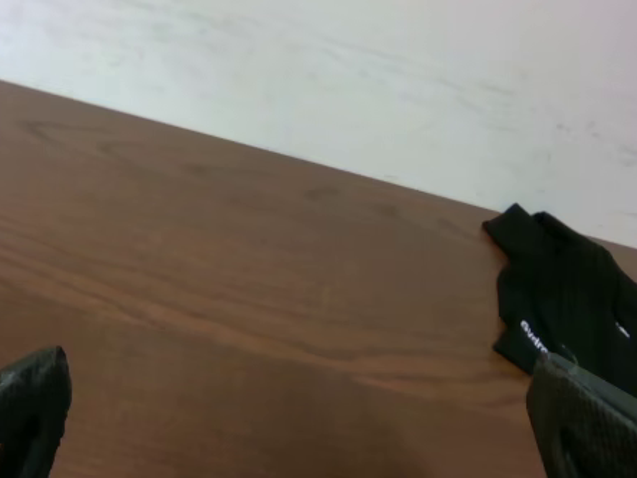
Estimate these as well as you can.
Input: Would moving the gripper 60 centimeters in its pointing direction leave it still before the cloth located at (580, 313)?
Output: no
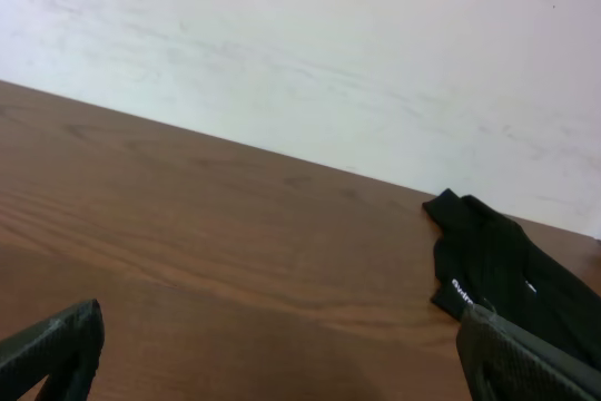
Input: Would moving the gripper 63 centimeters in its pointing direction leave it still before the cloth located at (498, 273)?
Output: no
